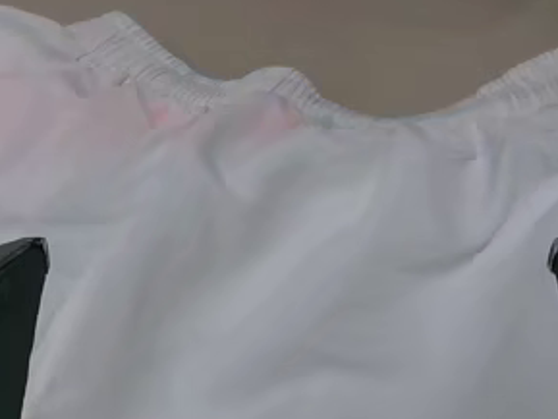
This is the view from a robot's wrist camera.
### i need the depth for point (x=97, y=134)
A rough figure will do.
Close to 29 cm.

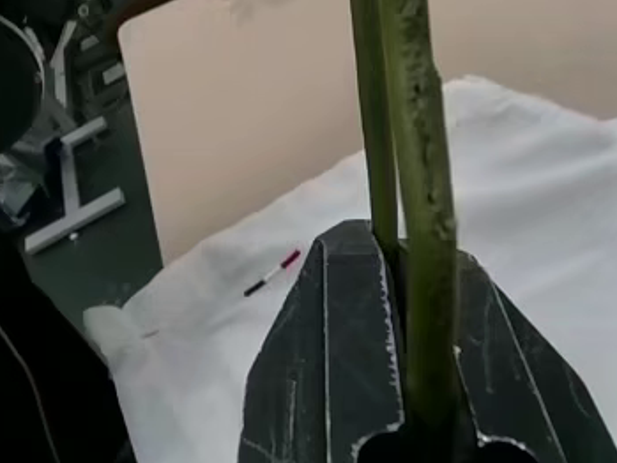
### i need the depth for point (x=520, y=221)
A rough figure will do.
Close to 29 cm.

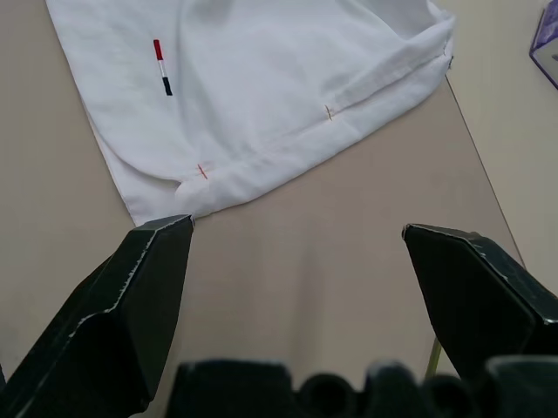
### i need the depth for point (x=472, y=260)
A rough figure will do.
Close to 7 cm.

